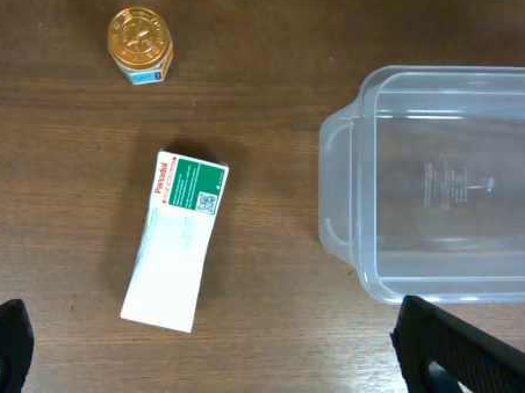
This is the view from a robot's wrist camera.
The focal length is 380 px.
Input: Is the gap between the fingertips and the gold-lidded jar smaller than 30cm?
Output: yes
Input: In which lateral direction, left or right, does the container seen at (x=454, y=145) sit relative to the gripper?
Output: right
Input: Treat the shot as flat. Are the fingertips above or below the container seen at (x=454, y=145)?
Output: below
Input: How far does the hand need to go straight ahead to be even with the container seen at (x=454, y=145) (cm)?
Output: 22.6cm
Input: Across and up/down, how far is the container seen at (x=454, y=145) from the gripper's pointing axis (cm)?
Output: 19.8cm right / 3.6cm down
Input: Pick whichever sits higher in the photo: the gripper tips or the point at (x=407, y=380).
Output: the gripper tips
